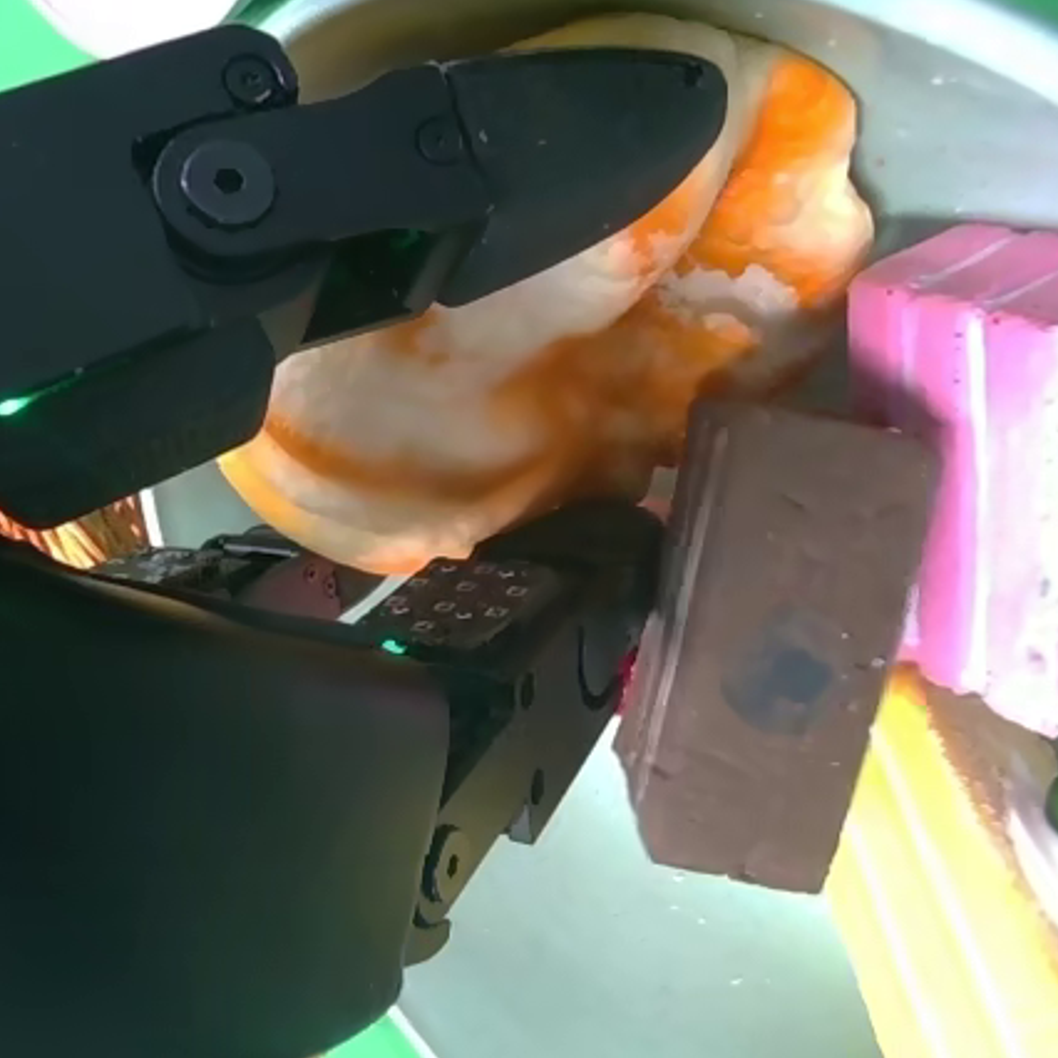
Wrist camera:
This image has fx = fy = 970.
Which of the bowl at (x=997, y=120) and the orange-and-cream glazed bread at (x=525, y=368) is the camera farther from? That would be the orange-and-cream glazed bread.
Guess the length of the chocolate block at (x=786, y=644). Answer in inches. Approximately 2.5 in.
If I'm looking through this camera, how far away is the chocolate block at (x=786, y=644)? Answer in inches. The chocolate block at (x=786, y=644) sits about 5.2 in away.
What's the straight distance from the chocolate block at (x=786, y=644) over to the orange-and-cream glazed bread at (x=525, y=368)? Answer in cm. About 5.9 cm apart.
